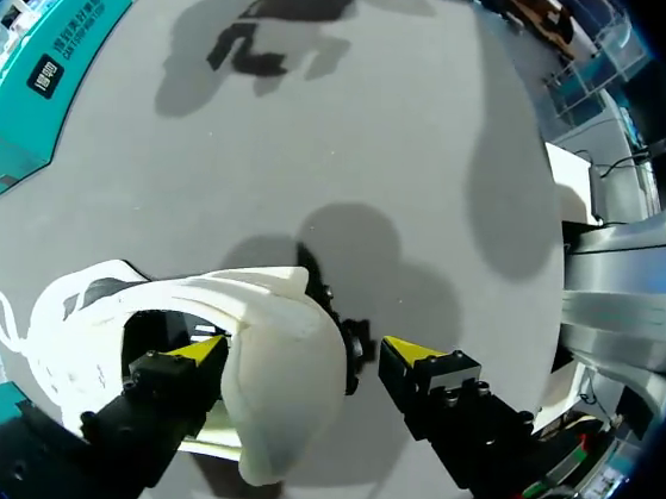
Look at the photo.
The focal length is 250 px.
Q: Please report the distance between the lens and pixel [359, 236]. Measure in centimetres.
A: 17.4 centimetres.
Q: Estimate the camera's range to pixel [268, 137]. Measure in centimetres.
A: 17.4 centimetres.
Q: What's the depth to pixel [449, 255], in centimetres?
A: 17.9 centimetres.
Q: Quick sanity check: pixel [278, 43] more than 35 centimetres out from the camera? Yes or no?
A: No.
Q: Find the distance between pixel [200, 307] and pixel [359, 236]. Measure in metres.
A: 0.120 metres.
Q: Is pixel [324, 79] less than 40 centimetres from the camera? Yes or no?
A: Yes.
